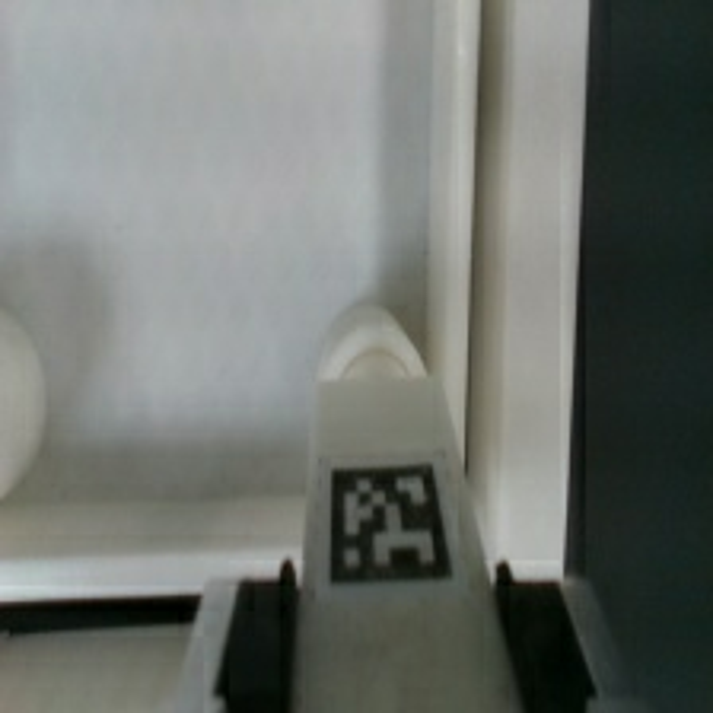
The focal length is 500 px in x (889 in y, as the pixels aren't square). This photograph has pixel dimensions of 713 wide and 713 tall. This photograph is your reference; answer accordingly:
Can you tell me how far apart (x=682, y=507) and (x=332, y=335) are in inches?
5.23

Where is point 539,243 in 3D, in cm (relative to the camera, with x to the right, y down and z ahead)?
(4.8, -1.6, 13.6)

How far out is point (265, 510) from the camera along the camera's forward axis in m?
0.151

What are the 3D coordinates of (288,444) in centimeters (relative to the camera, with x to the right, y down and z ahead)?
(-2.3, 1.6, 15.8)

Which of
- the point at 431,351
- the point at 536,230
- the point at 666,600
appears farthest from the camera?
the point at 666,600

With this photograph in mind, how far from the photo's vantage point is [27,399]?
14.2 cm

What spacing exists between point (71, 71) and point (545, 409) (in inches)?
5.68

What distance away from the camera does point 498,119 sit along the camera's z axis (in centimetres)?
13.6

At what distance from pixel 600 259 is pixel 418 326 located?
0.206ft

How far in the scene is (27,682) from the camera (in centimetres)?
14.0

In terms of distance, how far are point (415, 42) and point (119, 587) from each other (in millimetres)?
120

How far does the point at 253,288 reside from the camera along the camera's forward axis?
155 millimetres

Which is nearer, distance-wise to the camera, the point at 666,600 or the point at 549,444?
the point at 549,444

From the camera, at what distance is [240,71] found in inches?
5.87

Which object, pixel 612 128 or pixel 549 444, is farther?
pixel 612 128

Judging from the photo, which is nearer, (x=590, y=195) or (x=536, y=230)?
(x=536, y=230)

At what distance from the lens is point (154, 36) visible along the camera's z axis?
0.476 ft

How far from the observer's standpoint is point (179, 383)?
0.154 m

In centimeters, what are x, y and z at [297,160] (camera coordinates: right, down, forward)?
(-2.0, -3.3, 15.3)

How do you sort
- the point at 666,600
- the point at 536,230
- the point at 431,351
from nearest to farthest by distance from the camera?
the point at 536,230
the point at 431,351
the point at 666,600

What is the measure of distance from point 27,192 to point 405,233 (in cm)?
11.1

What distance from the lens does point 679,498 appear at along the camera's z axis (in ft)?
0.594

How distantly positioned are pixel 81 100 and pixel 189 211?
0.034 meters
